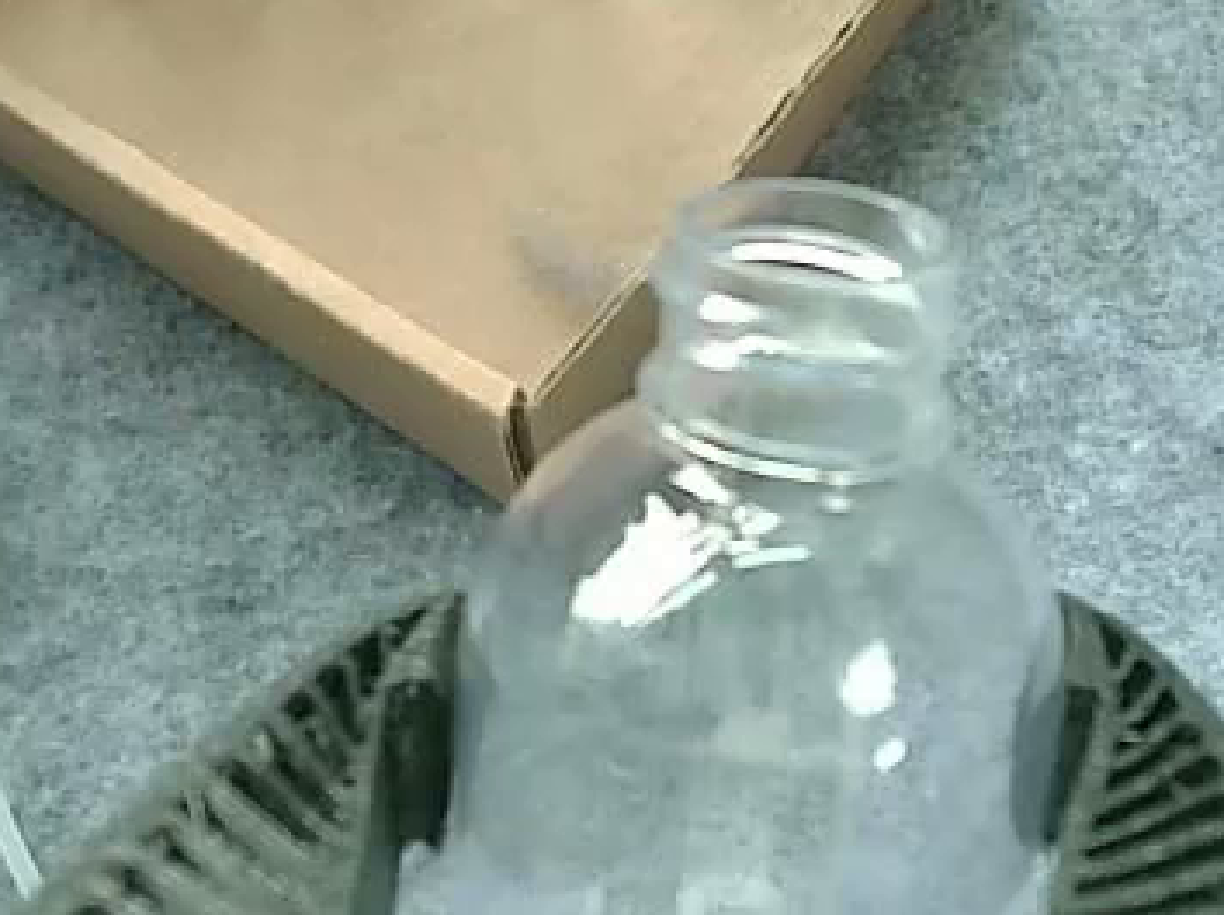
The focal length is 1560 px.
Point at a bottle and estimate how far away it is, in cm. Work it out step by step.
Location: (764, 649)
Opposite edges: (462, 679), (1055, 679)
Size in the image = 1055 - 462 = 593 px
Real size ≈ 4.3 cm
Distance from the camera = focal length · real size / size in the image = 1560 · 4.3 / 593 = 11.3 cm
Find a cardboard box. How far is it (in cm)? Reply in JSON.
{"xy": [407, 147], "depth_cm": 26.1}
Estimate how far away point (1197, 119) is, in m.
0.264
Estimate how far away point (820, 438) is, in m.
0.108
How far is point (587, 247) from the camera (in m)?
0.254
